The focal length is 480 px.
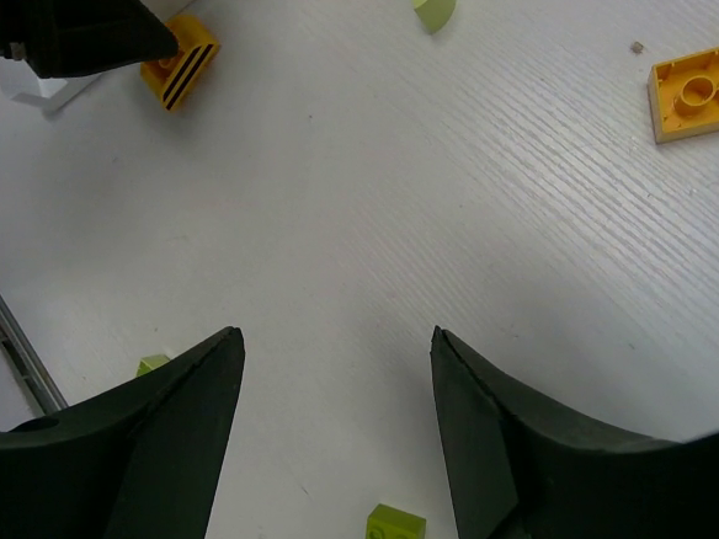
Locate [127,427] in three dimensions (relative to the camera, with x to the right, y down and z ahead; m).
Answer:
(-0.037, 0.025, 0.076)

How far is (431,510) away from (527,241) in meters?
0.170

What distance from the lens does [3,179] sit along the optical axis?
46.7 cm

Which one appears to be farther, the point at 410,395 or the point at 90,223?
the point at 90,223

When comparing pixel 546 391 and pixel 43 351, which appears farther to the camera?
pixel 43 351

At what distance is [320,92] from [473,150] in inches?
4.30

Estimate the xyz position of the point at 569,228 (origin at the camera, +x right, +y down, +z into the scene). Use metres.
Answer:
(0.110, -0.022, 0.253)

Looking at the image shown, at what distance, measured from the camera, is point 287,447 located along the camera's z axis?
330 mm

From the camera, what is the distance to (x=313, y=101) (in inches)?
12.53

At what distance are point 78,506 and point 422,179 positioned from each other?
9.94 inches

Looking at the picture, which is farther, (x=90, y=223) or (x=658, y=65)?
(x=90, y=223)

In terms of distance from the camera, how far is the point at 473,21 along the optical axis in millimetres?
273

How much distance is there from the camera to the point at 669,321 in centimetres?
23.4

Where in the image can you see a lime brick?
[153, 366]

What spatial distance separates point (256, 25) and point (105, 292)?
9.79 inches

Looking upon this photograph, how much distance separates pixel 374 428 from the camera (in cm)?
30.2

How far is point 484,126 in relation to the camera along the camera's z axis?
27.2cm

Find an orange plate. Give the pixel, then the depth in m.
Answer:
[702,91], 0.222 m

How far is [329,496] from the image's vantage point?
31.7cm

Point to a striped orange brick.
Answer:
[181,59]
